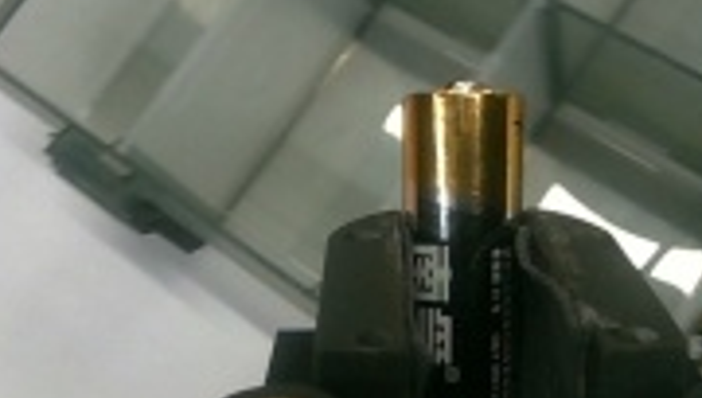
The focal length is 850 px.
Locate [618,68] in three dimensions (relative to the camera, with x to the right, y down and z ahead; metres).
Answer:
(0.047, -0.023, 0.149)

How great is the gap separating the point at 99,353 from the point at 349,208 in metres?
0.065

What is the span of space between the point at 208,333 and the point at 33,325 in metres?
0.044

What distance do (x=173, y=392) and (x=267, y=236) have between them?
40 mm

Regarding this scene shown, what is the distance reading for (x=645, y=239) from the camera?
0.547ft

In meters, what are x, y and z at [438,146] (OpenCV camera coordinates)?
(0.009, -0.005, 0.086)

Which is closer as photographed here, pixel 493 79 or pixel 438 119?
pixel 438 119

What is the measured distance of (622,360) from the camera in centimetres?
7.1

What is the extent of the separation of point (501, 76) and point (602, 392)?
83 millimetres

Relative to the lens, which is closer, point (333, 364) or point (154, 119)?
point (333, 364)

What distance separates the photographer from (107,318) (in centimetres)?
19.3

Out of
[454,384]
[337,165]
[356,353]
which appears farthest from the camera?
[337,165]

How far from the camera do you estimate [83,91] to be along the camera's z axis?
20.9 centimetres

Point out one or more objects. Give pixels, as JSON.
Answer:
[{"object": "smoky clear compartment box", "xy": [220, 72]}]

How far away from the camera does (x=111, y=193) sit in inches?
6.46

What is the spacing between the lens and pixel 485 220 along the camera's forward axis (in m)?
0.089

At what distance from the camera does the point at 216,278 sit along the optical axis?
0.621 feet

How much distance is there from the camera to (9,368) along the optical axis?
196 millimetres
